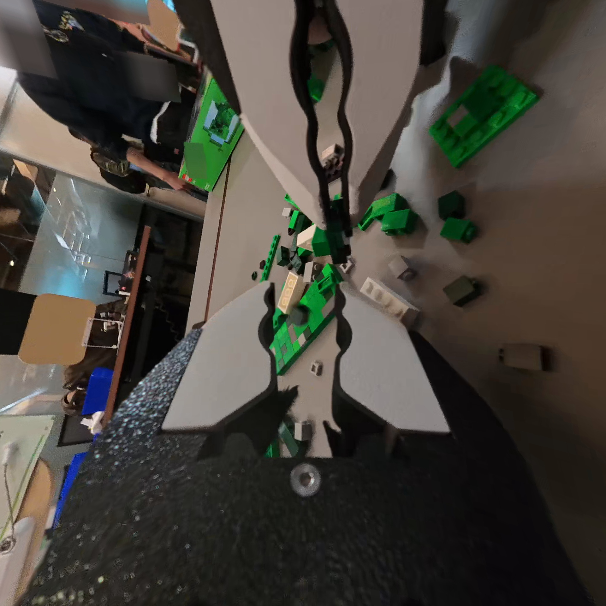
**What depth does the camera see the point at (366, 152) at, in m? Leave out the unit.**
0.093

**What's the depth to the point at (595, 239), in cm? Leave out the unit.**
7.9

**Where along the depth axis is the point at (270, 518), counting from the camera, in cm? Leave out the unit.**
4.5

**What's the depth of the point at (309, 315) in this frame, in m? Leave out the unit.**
0.187

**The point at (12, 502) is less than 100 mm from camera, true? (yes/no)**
no

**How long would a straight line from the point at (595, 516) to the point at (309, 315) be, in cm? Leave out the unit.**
14.8

